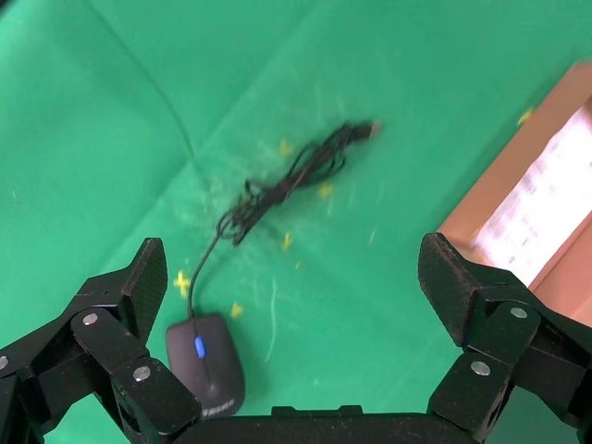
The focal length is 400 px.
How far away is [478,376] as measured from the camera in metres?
0.080

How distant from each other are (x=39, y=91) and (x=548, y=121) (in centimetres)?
44.4

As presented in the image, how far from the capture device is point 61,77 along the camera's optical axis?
264 millimetres

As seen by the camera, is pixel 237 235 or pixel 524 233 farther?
pixel 524 233

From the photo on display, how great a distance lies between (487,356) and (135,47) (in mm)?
288

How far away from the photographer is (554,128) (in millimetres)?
402

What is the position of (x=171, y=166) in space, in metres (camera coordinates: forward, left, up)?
(0.305, 0.096, 0.042)

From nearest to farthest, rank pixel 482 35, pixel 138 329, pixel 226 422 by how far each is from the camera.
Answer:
pixel 226 422, pixel 138 329, pixel 482 35

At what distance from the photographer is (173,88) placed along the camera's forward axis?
29.3 centimetres

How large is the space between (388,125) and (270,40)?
0.129 metres

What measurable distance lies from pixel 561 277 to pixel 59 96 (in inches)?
21.35

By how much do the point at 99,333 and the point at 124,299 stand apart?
0.056ft

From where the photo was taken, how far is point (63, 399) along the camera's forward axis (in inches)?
3.60

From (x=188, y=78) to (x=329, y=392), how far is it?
12.79 inches

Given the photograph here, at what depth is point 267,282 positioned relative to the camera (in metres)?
0.359

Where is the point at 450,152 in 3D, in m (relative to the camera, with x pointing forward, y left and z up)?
(0.404, -0.149, 0.068)

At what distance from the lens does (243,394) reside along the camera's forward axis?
1.113 feet

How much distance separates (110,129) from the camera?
0.282 m

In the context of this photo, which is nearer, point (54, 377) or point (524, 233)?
point (54, 377)

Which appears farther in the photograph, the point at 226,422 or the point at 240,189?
the point at 240,189

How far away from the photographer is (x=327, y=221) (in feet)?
1.211

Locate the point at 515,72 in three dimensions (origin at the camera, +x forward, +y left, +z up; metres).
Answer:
(0.414, -0.215, 0.147)

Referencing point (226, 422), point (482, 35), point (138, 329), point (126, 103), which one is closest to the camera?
point (226, 422)
